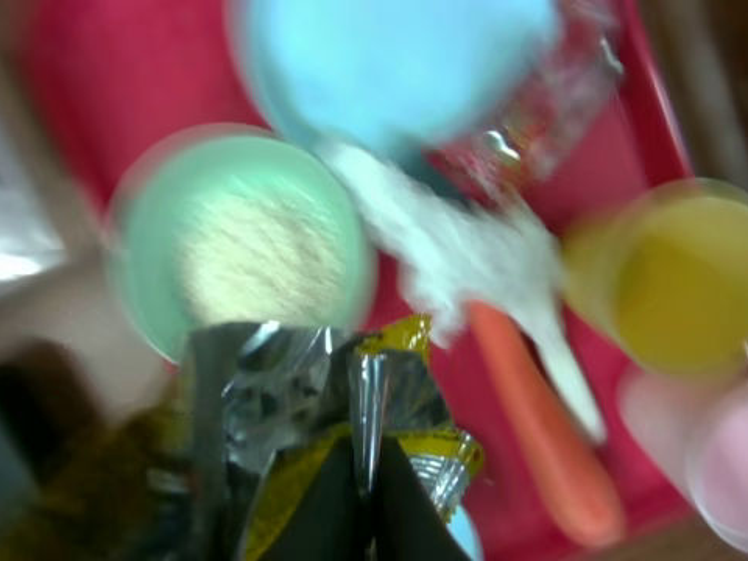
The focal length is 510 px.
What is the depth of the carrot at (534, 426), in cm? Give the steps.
Physical size ≈ 3.2 cm
Endpoints: (514, 437), (566, 411)
Size in pixels = √((566 − 514)² + (437 − 411)²) = 58 px
Depth = focal length × physical size / size in pixels = 510 × 3.2 / 58 = 28.1 cm
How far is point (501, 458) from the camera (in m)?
0.299
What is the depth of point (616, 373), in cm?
29.3
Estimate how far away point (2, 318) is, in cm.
29.0
